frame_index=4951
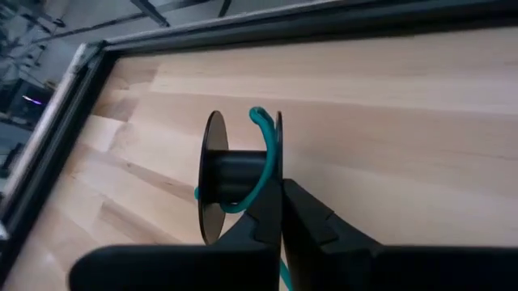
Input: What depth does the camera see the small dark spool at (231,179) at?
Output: Roughly 0.121 m
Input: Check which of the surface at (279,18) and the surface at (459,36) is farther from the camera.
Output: The surface at (279,18)
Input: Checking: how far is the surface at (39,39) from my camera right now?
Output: Roughly 3.895 m
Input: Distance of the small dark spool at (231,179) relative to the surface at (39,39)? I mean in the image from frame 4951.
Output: Roughly 5.239 m
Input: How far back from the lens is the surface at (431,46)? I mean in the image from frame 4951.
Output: Roughly 0.160 m
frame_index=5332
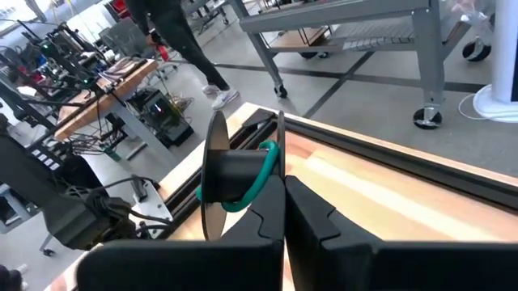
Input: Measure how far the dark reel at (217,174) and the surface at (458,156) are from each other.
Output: Roughly 1.379 m
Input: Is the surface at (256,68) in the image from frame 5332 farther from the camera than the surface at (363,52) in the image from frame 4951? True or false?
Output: True
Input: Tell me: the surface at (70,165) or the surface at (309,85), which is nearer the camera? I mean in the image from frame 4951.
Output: The surface at (309,85)
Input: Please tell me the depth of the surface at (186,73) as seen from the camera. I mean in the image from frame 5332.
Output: Roughly 4.146 m
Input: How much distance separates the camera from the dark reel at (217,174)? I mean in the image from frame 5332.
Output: Roughly 0.116 m
